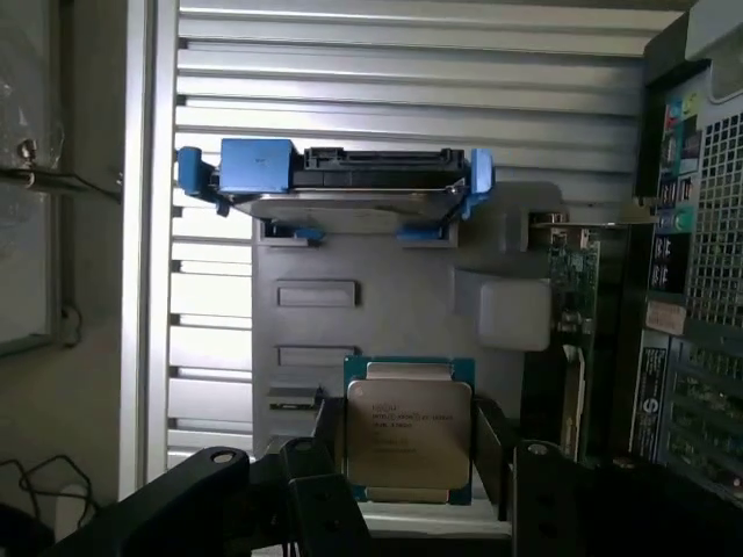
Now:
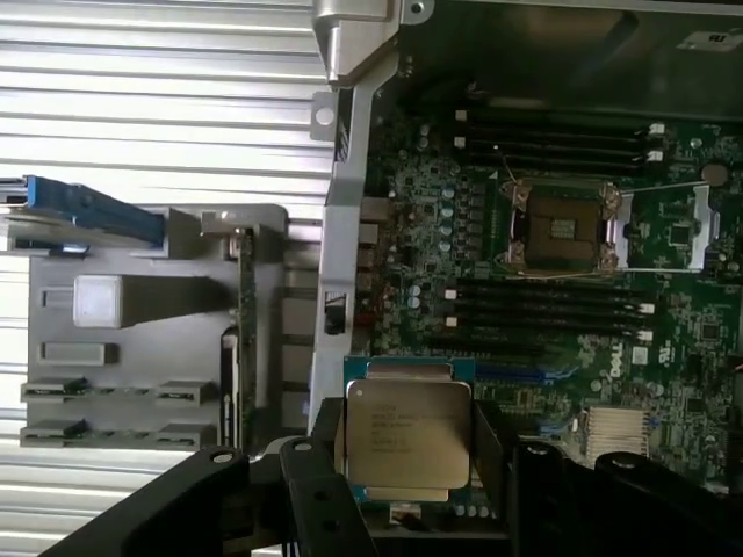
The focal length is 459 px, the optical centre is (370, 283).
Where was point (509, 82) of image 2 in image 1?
out of view
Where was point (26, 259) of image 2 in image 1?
[248, 248]
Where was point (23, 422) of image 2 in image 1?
[251, 437]
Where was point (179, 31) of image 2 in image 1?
out of view
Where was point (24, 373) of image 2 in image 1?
[247, 380]
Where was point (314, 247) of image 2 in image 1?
hidden
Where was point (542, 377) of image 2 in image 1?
out of view
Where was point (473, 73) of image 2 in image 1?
out of view
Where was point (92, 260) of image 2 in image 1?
[331, 250]
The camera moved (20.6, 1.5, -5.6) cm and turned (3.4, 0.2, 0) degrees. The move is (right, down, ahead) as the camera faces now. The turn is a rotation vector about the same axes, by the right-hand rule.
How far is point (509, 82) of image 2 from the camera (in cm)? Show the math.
Match in image 1: out of view, so can't triangulate
Depth by eye ≈ 32.4 cm
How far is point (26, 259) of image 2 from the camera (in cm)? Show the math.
Match in image 1: (248, 248)
Lens distortion: small
Without the rotation = (248, 248) rotated by (-3.4, -0.2, 0) degrees = (247, 275)
Disparity in x = 247 - 26 = 221 px
Pixels from centre = 247 - 370 = -123 px
Depth = (focal length × move right - pixels from centre × move ahead) / disparity = (459 × 20.6 - (-123) × (-5.6)) / 221 = (9455.4 - 688.8) / 221 = 8766.6 / 221 = 39.7 cm
